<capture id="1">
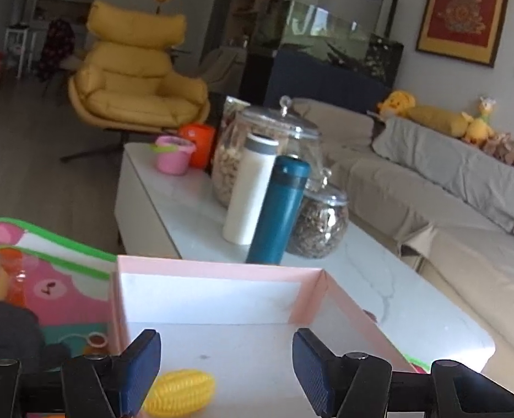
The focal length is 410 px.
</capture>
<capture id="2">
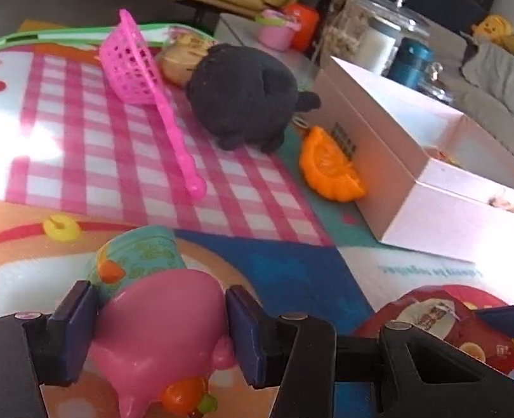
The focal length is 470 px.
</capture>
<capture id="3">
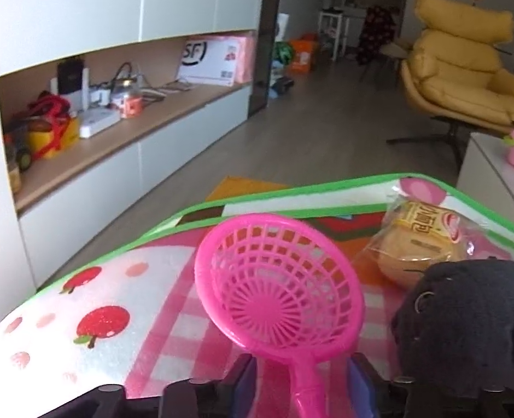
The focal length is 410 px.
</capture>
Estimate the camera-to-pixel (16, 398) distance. ~15 centimeters
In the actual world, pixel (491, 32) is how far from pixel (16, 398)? ~271 centimeters
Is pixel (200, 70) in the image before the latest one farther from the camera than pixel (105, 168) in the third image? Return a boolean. False
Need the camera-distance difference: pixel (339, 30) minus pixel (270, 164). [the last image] ~321 centimeters
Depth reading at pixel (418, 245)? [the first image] ~146 centimeters
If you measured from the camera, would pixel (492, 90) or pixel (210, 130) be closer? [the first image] Pixel (210, 130)
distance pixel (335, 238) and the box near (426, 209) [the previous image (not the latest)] ~7 centimeters
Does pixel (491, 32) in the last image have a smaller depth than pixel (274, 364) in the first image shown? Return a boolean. False
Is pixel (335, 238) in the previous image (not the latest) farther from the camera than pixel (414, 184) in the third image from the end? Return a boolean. False
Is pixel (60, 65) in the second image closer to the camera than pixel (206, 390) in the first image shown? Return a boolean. False
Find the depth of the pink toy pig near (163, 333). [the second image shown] ~12 centimeters
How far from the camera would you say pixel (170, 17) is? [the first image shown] ~248 centimeters
